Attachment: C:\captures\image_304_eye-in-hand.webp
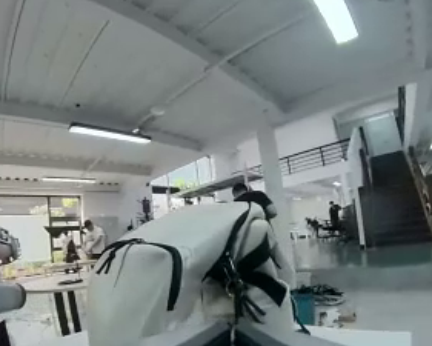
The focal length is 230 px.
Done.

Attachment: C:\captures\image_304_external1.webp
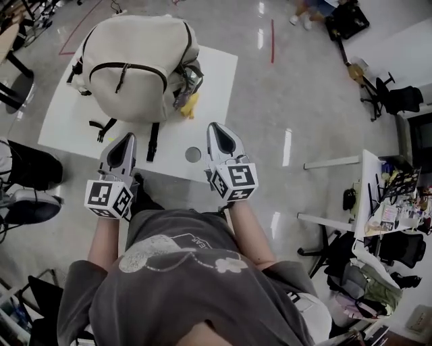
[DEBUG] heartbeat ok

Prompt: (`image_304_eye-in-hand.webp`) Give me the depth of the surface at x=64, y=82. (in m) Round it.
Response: 2.4 m

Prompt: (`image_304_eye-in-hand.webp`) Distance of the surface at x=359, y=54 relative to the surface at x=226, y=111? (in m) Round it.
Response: 2.0 m

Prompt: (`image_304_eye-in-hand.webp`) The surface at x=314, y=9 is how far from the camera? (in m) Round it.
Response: 1.9 m

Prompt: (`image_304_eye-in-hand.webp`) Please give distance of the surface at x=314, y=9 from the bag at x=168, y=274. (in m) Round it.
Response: 2.5 m

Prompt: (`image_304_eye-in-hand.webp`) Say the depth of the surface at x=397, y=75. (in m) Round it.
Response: 2.4 m

